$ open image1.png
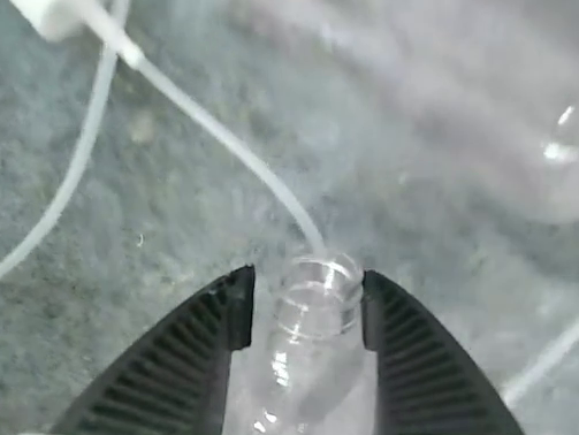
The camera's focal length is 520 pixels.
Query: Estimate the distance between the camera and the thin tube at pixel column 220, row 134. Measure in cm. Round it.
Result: ~14cm.
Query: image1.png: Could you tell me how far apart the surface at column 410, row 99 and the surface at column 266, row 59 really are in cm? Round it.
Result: ~4cm.
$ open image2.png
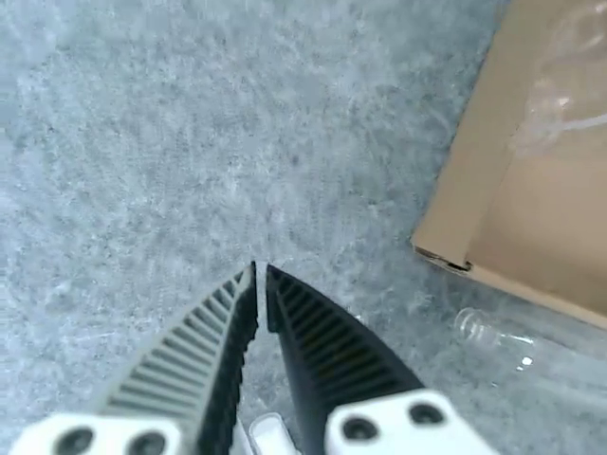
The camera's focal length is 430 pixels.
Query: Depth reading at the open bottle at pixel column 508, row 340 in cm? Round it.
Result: ~23cm.
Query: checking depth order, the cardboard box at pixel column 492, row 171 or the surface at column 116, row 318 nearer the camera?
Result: The cardboard box at pixel column 492, row 171.
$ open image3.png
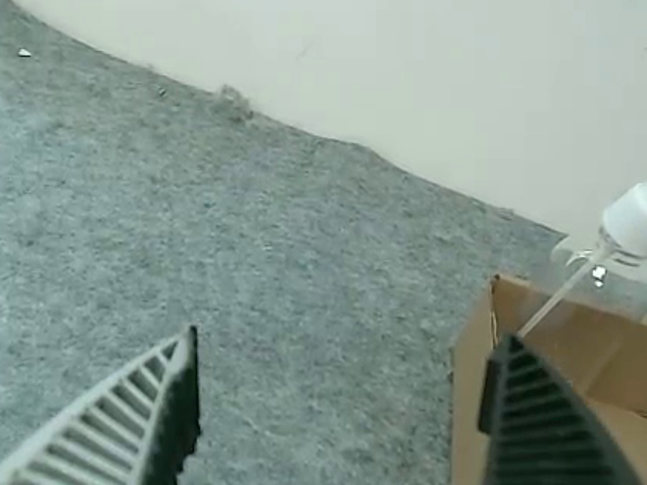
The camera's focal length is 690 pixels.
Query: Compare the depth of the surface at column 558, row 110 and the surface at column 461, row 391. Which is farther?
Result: The surface at column 558, row 110.
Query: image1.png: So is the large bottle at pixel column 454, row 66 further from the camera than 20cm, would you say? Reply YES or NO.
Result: NO.
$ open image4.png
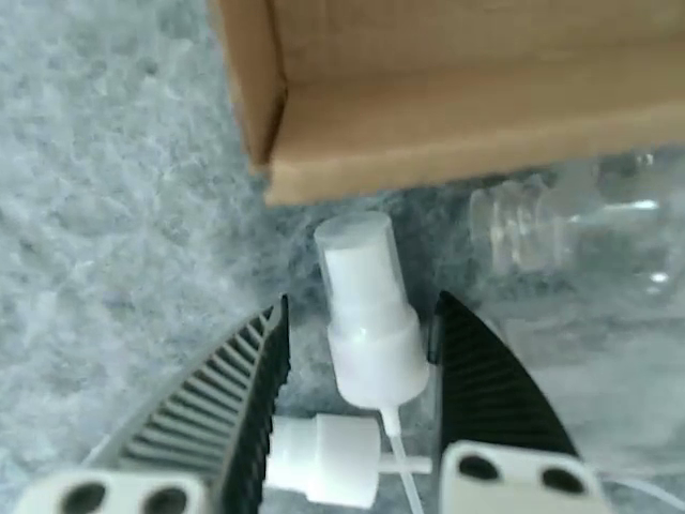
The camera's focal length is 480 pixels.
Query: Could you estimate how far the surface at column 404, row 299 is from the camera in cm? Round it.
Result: ~11cm.
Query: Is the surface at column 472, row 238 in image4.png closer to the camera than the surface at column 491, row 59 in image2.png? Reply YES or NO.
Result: YES.
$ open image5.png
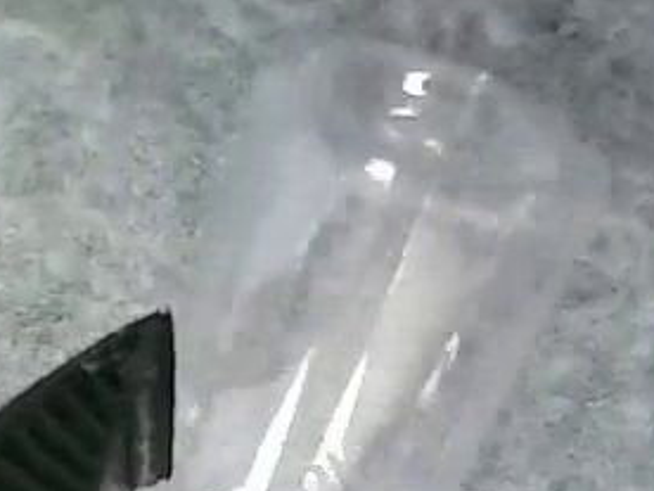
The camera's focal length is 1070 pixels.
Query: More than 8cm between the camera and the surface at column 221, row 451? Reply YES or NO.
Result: YES.
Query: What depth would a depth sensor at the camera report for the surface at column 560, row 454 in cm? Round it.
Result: ~16cm.
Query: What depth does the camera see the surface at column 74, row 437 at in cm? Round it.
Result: ~11cm.
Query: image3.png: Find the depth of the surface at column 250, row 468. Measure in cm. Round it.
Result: ~27cm.
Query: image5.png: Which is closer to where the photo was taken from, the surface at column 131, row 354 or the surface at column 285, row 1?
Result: The surface at column 131, row 354.
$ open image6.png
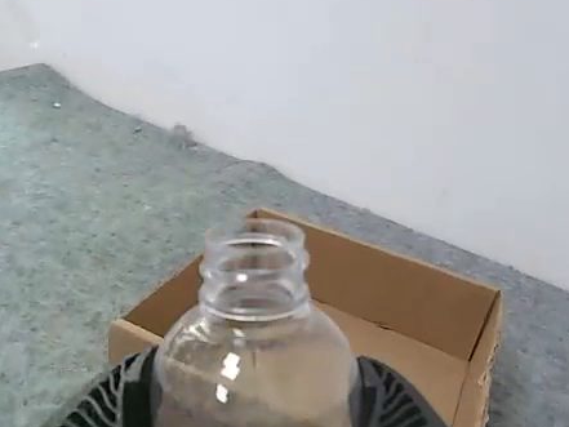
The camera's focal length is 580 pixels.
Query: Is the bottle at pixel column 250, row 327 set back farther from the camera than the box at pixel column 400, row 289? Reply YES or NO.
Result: NO.
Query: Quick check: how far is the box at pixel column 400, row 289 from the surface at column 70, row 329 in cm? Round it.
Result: ~20cm.
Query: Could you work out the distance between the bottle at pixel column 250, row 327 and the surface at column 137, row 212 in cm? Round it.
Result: ~37cm.
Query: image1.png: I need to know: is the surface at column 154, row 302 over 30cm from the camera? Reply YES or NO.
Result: NO.
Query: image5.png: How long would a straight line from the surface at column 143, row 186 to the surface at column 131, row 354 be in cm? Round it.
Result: ~4cm.
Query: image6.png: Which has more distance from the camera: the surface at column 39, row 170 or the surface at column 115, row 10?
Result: The surface at column 115, row 10.
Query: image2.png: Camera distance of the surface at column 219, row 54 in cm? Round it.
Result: ~20cm.
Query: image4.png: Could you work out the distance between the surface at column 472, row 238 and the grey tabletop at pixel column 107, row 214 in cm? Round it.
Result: ~9cm.
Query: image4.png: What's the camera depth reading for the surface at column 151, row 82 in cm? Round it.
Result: ~10cm.
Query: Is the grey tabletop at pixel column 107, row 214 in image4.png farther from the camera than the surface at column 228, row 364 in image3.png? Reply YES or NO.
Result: NO.
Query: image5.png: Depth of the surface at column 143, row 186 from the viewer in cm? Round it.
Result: ~16cm.
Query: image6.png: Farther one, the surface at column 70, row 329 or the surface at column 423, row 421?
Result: The surface at column 70, row 329.
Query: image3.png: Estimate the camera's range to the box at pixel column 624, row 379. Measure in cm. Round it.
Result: ~34cm.
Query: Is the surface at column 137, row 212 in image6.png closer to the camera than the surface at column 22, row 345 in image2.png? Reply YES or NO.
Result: NO.
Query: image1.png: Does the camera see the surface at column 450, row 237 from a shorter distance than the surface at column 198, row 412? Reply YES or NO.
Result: NO.
